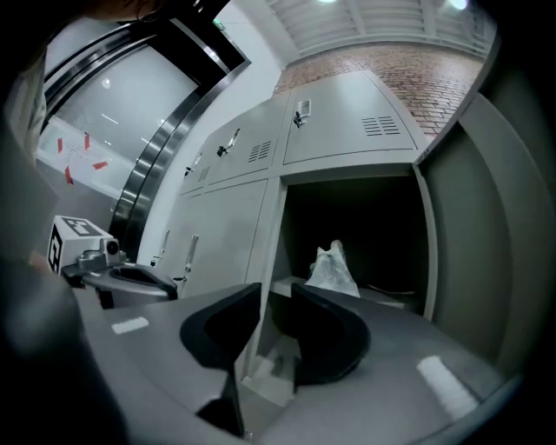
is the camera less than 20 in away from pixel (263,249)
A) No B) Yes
B) Yes
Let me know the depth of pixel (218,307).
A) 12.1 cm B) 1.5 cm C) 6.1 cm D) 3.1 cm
C) 6.1 cm
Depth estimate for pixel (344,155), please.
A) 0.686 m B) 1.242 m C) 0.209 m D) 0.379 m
C) 0.209 m
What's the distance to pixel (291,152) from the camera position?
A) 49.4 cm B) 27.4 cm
B) 27.4 cm
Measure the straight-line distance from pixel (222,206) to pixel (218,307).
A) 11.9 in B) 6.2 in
A) 11.9 in
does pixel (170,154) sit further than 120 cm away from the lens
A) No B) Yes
A) No
